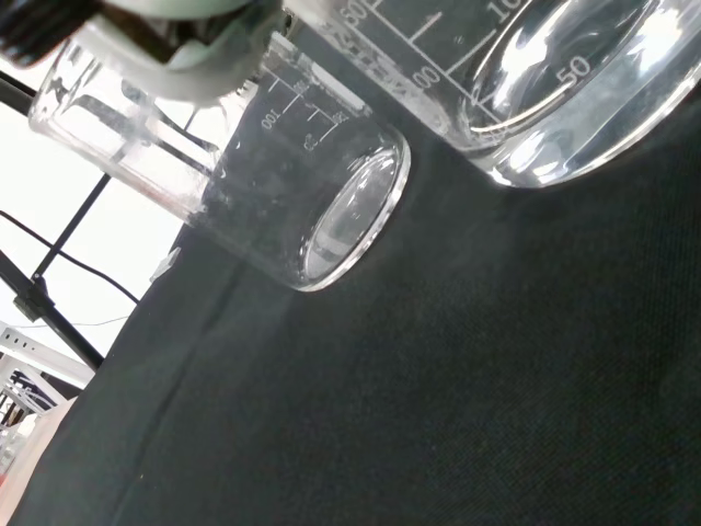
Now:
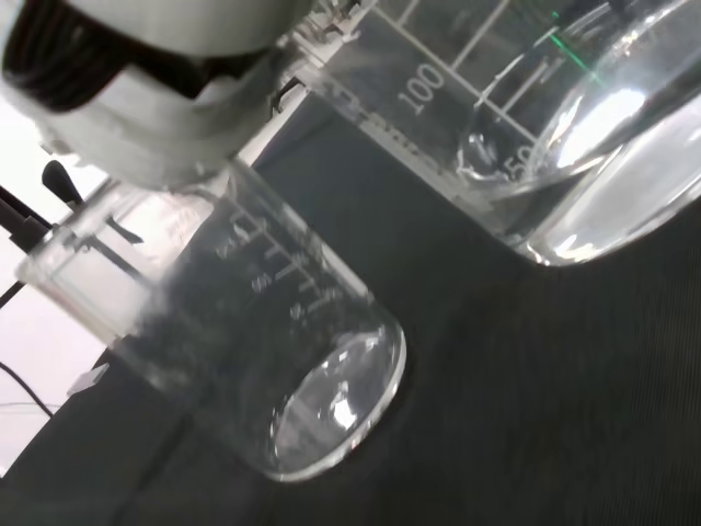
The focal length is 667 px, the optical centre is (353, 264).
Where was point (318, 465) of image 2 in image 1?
[337, 270]
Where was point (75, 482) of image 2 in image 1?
[159, 341]
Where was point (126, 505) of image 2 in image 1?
[197, 345]
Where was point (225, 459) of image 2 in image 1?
[268, 290]
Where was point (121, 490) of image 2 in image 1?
[192, 336]
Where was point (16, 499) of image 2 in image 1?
[117, 367]
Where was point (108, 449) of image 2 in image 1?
[183, 310]
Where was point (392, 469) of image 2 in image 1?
[394, 256]
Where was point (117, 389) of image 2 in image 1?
[188, 264]
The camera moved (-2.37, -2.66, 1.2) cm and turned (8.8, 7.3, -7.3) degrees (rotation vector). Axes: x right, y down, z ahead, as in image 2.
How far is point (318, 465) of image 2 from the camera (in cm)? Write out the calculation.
In image 1: (337, 270)
Lens distortion: small
Without the rotation = (337, 270) rotated by (-8.8, -7.3, 7.3) degrees = (243, 366)
Shift in y = 366 − 465 = -99 px
Pixels from centre = 366 − 264 = 102 px
Depth = (focal length × move down − pixels from centre × move ahead) / shift = (667 × (-2.66) − 102 × 1.2) / (-99) = (-1774.22 − 122.4) / (-99) = -1896.62 / (-99) = 19.2 cm
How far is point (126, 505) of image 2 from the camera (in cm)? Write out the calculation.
In image 1: (197, 345)
Lens distortion: small
Without the rotation = (197, 345) rotated by (-8.8, -7.3, 7.3) degrees = (81, 429)
Shift in y = 429 − 505 = -76 px
Pixels from centre = 429 − 264 = 165 px
Depth = (focal length × move down − pixels from centre × move ahead) / shift = (667 × (-2.66) − 165 × 1.2) / (-76) = (-1774.22 − 198) / (-76) = -1972.22 / (-76) = 26.0 cm
